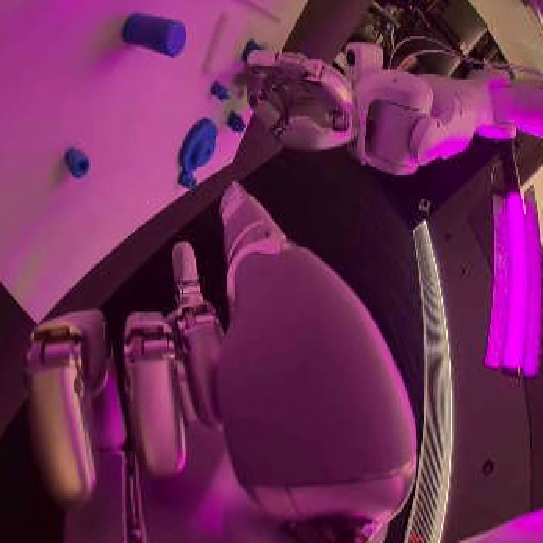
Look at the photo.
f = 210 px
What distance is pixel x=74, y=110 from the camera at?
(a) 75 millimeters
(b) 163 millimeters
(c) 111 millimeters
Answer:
(a)
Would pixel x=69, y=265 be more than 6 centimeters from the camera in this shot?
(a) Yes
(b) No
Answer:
(a)
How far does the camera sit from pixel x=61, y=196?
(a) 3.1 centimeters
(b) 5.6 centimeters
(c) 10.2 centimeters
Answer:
(c)
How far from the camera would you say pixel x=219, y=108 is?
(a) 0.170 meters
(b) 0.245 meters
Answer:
(b)
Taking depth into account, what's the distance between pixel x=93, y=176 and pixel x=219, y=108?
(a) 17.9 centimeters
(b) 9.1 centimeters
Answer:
(a)
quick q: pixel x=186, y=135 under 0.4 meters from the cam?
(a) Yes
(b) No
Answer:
(a)
